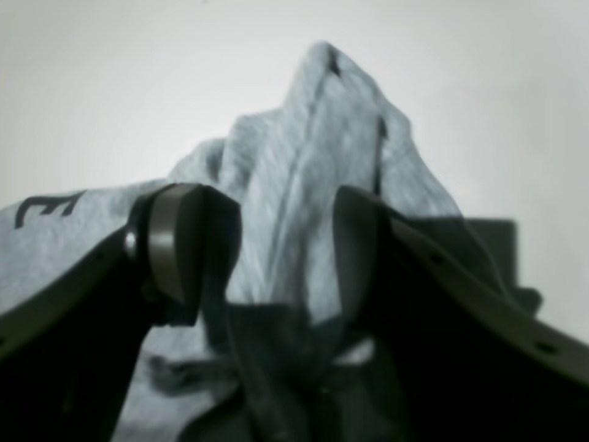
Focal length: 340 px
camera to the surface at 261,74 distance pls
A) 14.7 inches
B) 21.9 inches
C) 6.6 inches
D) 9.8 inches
C

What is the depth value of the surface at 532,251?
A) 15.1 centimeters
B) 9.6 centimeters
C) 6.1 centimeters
A

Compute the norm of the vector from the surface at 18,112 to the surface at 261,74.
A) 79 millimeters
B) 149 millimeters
B

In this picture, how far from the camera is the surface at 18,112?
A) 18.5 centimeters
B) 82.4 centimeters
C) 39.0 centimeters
A

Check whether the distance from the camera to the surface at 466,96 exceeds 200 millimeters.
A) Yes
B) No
B

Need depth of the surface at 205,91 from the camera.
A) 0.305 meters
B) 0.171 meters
B

